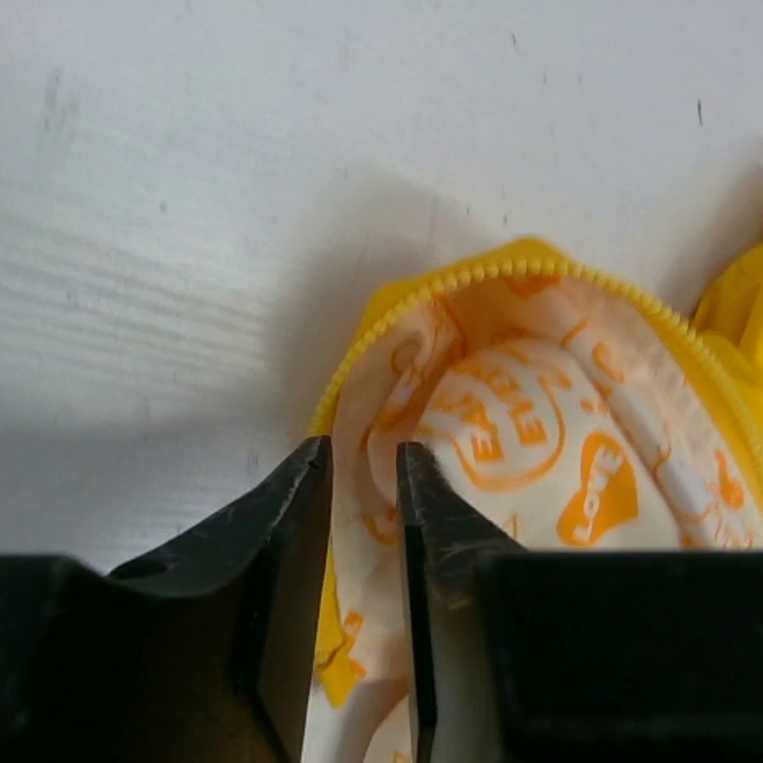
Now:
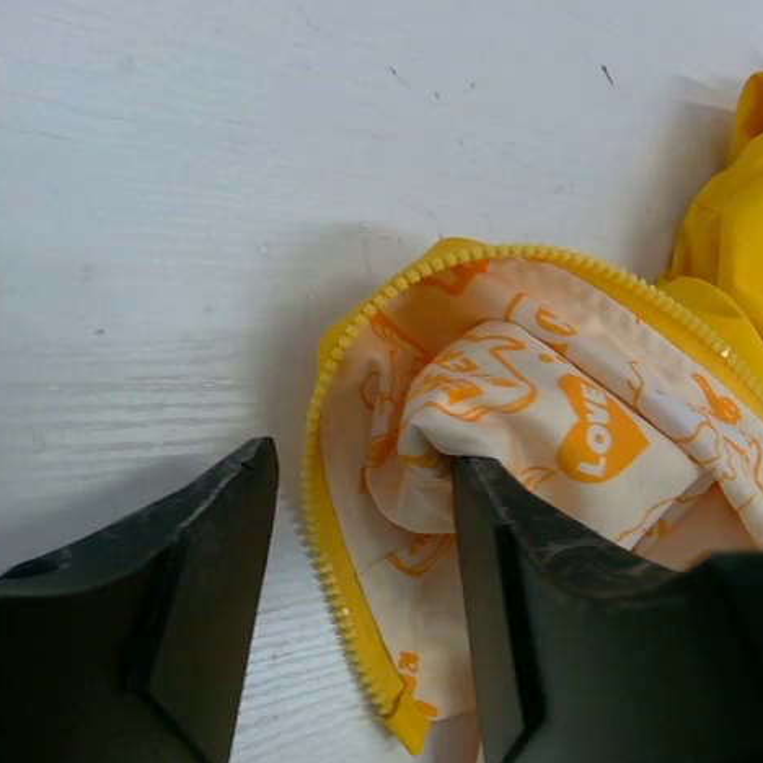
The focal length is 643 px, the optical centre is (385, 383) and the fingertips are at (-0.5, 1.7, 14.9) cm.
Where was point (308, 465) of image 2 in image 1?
[322, 413]
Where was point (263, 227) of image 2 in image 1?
[347, 152]
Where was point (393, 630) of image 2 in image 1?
[349, 587]
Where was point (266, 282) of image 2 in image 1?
[335, 210]
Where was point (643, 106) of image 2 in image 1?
[718, 154]
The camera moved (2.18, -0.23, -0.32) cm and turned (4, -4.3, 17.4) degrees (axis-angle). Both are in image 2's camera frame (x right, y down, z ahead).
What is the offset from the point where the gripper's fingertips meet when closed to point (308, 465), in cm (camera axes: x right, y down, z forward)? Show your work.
In image 1: (322, 413)
Lens distortion: small
With the camera's turn undone = (322, 413) rotated by (-4, 4.3, -17.4) degrees = (388, 468)
Parallax in x = 388 - 308 = 80 px
Pixels from centre = 388 - 385 = 3 px
Depth = (focal length * move right - pixels from centre * move ahead) / parallax = (643 * 2.18 - 3 * (-0.32)) / 80 = (1401.74 - (-0.96)) / 80 = 1402.7 / 80 = 17.5 cm
Right of the camera = (x - centre x) * depth / focal length = (308 - 385) * 17.5 / 643 = -2.1 cm
Down from the camera = (y - centre y) * depth / focal length = (465 - 383) * 17.5 / 643 = 2.2 cm
From the fingertips = (right, down, depth) - fingertips = (-2.1, 2.2, 17.5) - (-0.5, 1.7, 14.9) = (-1.6, 0.5, 2.6) cm
Between the fingers? no
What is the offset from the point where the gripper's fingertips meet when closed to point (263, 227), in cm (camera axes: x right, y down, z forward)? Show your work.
In image 1: (347, 152)
Lens distortion: small
With the camera's turn undone = (347, 152) rotated by (-4, 4.3, -17.4) degrees = (336, 216)
Parallax in x = 336 - 263 = 73 px
Pixels from centre = 336 - 385 = -49 px
Depth = (focal length * move right - pixels from centre * move ahead) / parallax = (643 * 2.18 - (-49) * (-0.32)) / 73 = (1401.74 - 15.68) / 73 = 1386.06 / 73 = 19.0 cm
Right of the camera = (x - centre x) * depth / focal length = (263 - 385) * 19.0 / 643 = -3.6 cm
Down from the camera = (y - centre y) * depth / focal length = (227 - 383) * 19.0 / 643 = -4.6 cm
From the fingertips = (right, down, depth) - fingertips = (-3.6, -4.6, 19.0) - (-0.5, 1.7, 14.9) = (-3.1, -6.3, 4.1) cm
Between the fingers? no
